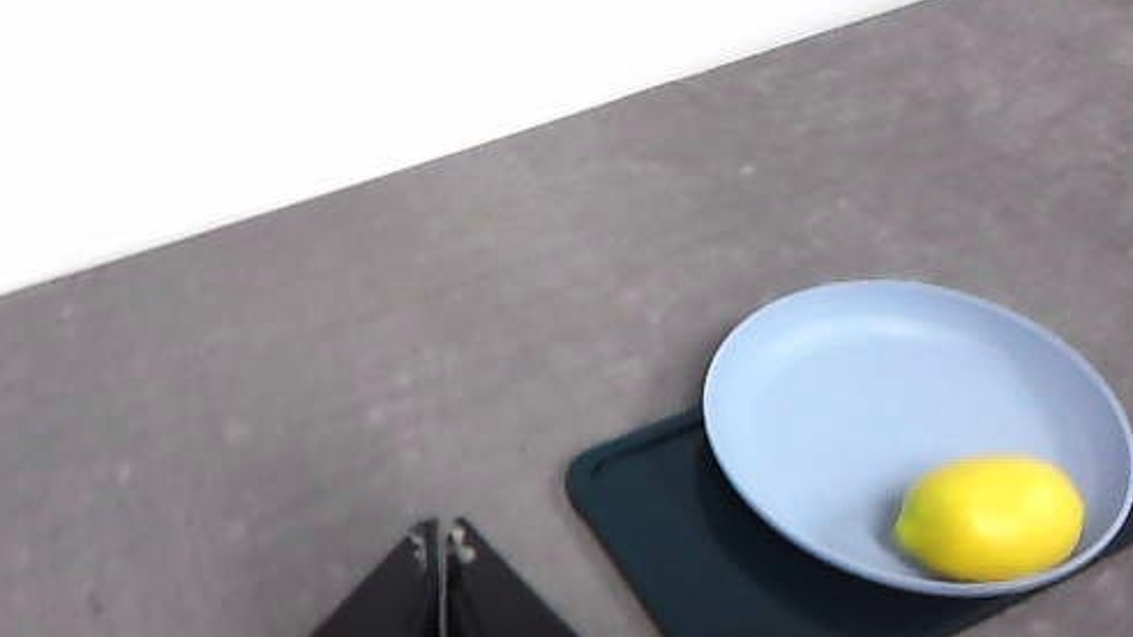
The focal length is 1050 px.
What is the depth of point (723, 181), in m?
0.747
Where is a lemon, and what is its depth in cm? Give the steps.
Position in the image: (986, 515)
Edges: (989, 458), (989, 580)
Size in the image = 580 - 458 = 122 px
Physical size ~ 5.4 cm
Distance from the camera = focal length * physical size / size in the image = 1050 * 5.4 / 122 = 46.5 cm
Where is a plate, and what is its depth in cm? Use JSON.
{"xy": [852, 386], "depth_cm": 58.3}
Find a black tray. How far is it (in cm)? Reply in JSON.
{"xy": [734, 594], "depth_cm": 50.0}
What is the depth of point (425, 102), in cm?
77.6
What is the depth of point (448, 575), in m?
0.115
